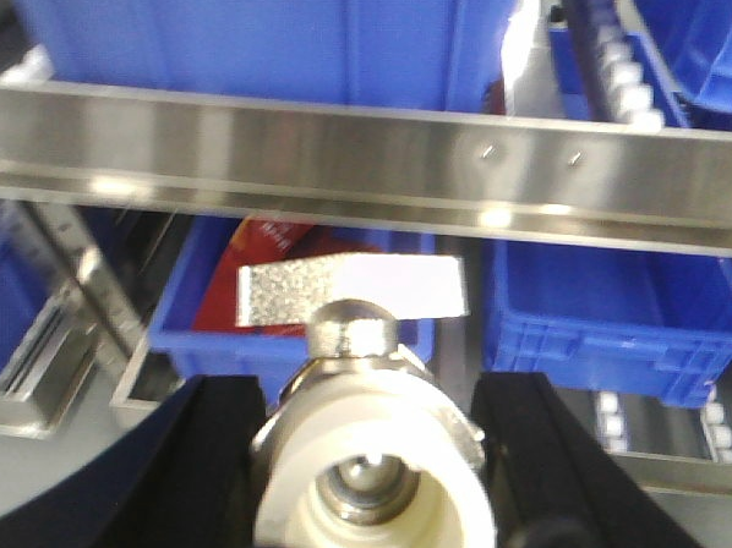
Which has the larger distance to the camera, the steel shelf rail near 372,158 or the flat metal handle near 351,288? Return JSON.

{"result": "steel shelf rail"}

Which is nearest the camera out of the spot at 695,385 and the spot at 464,146? Return JSON.

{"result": "spot at 464,146"}

between the spot at 27,518 and the spot at 672,365 which is further from camera
Return JSON.

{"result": "spot at 672,365"}

What's the length of the vector from the spot at 464,146 to the flat metal handle near 351,288 in inches? Return JSON.

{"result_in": 12.6}

Quick one: the spot at 69,50 or the spot at 174,224, which is farther out from the camera? Return JSON.

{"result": "spot at 174,224"}

